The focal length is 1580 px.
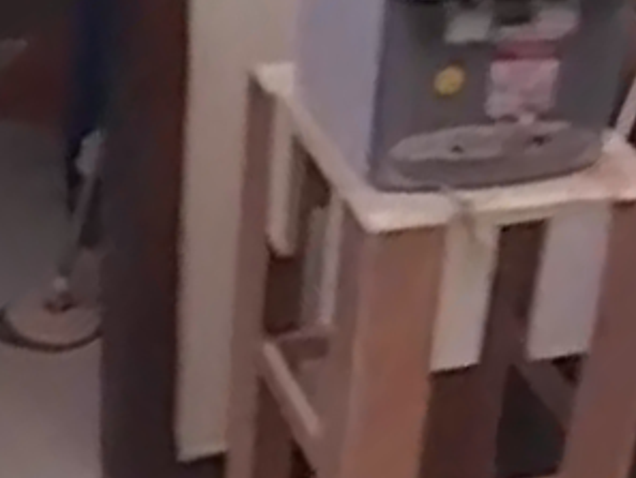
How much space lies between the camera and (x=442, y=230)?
1.66 m

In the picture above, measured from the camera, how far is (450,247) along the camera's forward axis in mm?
1690

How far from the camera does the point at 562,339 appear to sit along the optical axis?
1872 mm

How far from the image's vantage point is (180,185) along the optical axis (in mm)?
2148

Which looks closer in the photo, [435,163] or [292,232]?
[435,163]

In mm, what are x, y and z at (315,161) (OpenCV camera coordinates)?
(-2, -89, 1820)

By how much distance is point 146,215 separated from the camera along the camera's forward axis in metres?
2.20

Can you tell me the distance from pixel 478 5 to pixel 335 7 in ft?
0.56

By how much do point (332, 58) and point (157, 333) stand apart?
0.69 m

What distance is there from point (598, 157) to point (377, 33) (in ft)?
1.01

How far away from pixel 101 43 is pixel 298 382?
54.8cm

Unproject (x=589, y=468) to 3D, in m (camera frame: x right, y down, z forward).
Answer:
(0.329, 0.277, 1.910)

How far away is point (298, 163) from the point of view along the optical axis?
1893 mm

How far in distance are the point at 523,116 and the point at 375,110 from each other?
0.628ft

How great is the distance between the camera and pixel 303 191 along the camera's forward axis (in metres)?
1.91

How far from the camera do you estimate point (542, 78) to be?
1.72 meters

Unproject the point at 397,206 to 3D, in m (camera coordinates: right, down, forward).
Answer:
(0.082, -0.034, 1.637)

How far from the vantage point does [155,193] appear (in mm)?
2180

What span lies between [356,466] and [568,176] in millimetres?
416

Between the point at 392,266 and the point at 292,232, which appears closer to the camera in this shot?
the point at 392,266
